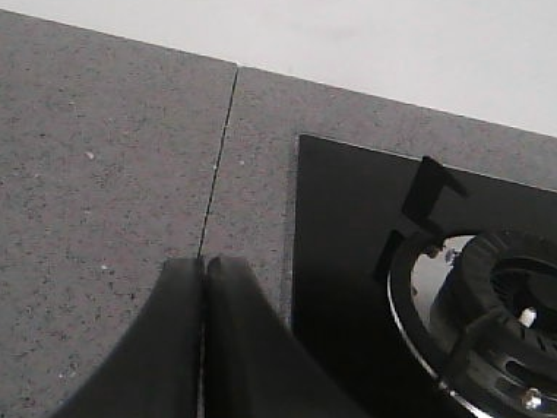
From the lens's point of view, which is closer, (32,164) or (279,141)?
(32,164)

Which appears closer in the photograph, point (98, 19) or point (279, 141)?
point (279, 141)

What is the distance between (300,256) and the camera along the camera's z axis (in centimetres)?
47.0

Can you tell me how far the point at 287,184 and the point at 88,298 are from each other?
0.633ft

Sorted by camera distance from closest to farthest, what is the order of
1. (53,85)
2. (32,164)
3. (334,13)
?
(32,164), (53,85), (334,13)

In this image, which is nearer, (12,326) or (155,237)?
(12,326)

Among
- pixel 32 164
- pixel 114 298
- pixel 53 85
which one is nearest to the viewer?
pixel 114 298

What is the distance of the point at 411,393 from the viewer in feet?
1.331

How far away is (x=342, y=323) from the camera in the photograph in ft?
1.416

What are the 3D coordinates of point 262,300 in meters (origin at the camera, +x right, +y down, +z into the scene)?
(-0.002, 0.012, 0.101)

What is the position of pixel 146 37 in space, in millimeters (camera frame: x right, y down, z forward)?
(-122, -160, 658)

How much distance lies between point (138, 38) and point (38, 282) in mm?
331

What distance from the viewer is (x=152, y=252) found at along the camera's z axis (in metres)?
0.442

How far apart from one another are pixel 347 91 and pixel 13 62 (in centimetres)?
30.2

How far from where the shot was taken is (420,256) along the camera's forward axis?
488mm

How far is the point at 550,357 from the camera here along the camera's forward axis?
412 mm

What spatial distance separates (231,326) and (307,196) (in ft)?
1.418

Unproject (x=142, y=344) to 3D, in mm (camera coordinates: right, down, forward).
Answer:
(-16, 16, 89)

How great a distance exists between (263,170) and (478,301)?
0.185 meters

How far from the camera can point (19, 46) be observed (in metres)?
0.597

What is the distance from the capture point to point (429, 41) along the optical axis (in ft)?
2.103

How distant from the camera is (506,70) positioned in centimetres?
65.2
